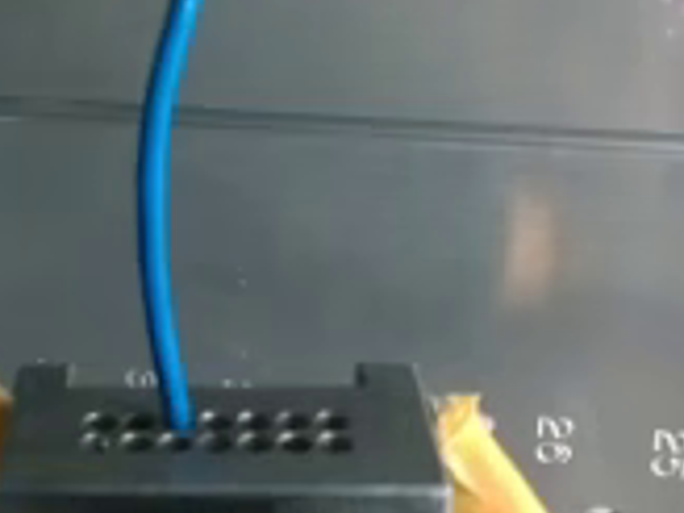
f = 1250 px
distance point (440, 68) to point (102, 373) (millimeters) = 89
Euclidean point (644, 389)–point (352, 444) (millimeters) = 135
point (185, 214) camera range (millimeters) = 241
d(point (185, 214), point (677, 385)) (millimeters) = 95
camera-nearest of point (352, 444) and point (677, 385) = point (352, 444)
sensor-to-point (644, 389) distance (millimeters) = 235
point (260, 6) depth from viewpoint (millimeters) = 231
